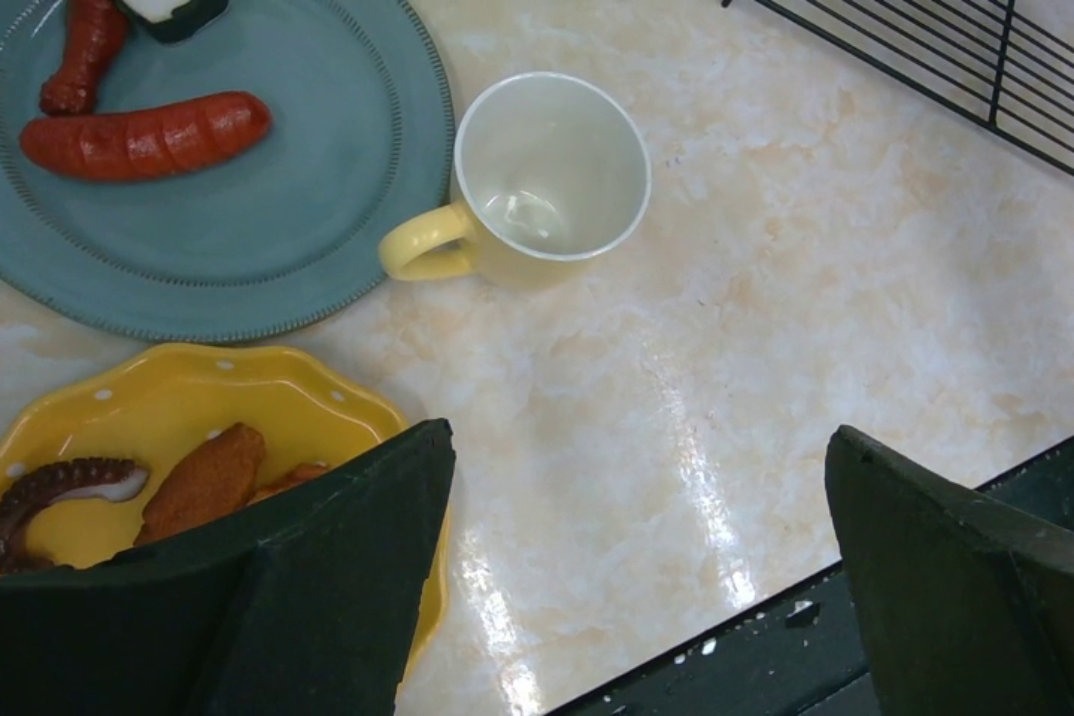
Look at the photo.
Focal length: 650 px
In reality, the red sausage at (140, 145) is 28 mm wide.
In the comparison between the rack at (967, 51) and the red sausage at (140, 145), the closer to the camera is the red sausage.
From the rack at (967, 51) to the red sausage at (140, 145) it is 520 mm.
